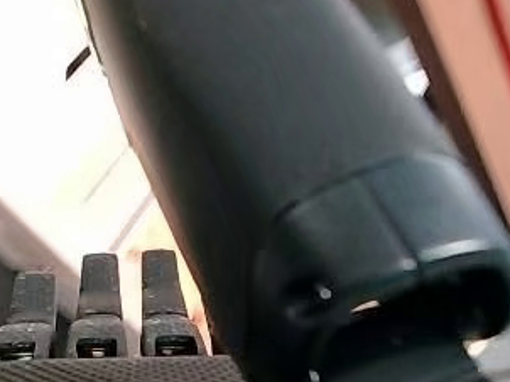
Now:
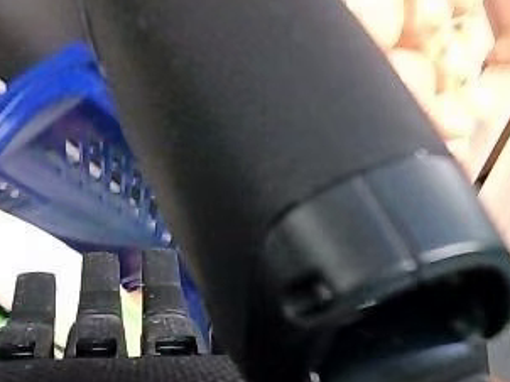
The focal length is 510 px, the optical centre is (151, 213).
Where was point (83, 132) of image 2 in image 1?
out of view
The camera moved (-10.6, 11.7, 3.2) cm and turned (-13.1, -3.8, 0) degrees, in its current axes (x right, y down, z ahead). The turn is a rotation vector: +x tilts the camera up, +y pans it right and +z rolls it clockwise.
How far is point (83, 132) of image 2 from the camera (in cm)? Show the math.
Match in image 1: out of view, so can't triangulate
Depth ≈ 40.6 cm
